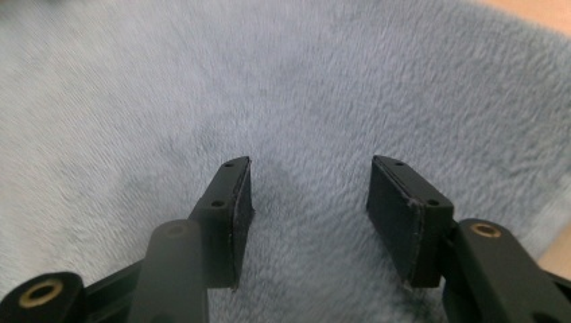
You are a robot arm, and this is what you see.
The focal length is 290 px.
Judging by eye, the towel @ (270, 88) is 167 millimeters from the camera.
The image puts point (380, 179) at a depth of 92 millimeters.
In camera coordinates, point (233, 76) has a depth of 175 millimeters.
Relative to point (463, 205), point (494, 46) is further back by 38 millimeters.
